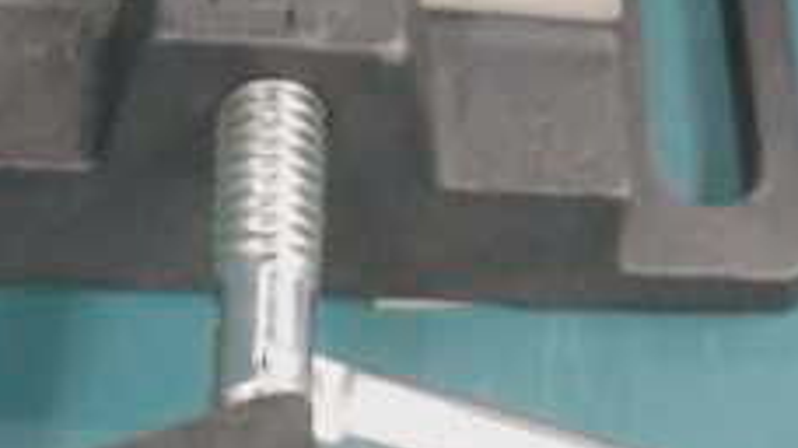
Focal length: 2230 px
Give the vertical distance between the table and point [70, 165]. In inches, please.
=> It's 1.0 inches up.
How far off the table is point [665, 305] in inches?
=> Its height is 0.0 inches.
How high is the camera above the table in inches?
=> It's 10.0 inches up.
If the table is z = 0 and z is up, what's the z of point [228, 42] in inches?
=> It's 2.1 inches up.
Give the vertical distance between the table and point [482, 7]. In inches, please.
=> Its height is 1.0 inches.
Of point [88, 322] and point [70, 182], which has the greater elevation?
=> It's point [70, 182].
